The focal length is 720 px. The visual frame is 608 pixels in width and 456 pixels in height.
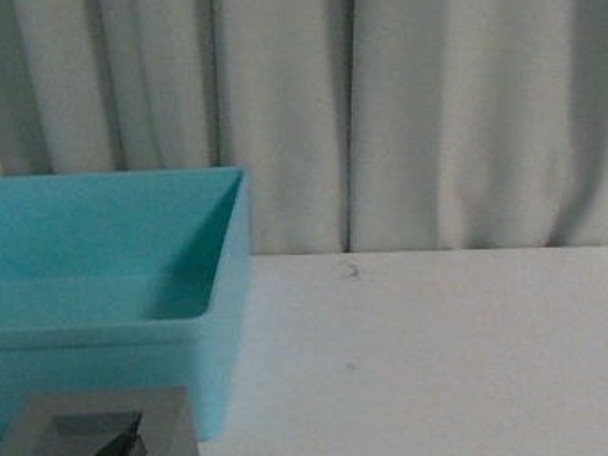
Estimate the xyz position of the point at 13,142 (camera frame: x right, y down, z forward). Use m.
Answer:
(-0.259, -0.075, 0.660)

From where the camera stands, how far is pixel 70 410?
0.384 metres

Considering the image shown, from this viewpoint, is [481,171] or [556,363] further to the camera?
[481,171]

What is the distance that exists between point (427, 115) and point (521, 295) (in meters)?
0.174

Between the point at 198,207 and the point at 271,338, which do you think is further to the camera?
the point at 198,207

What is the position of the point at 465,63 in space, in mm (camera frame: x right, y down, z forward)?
(133, -134, 590)

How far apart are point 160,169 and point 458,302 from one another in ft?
0.941

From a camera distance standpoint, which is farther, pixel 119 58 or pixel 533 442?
pixel 119 58

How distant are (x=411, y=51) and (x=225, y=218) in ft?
0.697

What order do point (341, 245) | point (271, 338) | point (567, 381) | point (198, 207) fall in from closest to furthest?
1. point (567, 381)
2. point (271, 338)
3. point (198, 207)
4. point (341, 245)

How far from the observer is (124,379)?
1.443ft

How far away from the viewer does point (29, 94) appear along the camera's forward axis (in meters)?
0.638

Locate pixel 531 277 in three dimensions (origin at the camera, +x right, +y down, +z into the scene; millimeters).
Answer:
(206, 45, 632)

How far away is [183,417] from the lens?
0.385 metres

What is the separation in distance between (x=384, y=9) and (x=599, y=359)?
1.038 feet

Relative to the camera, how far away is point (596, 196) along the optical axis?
25.56 inches

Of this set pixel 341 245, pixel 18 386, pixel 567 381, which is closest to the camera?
pixel 18 386

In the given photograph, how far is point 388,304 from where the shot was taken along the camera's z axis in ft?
1.988

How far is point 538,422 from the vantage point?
0.467 m

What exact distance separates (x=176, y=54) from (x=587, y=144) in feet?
1.199

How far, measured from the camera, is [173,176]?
0.622 metres

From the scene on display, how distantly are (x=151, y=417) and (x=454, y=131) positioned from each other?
37.0 cm

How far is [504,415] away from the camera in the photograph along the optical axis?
18.74 inches
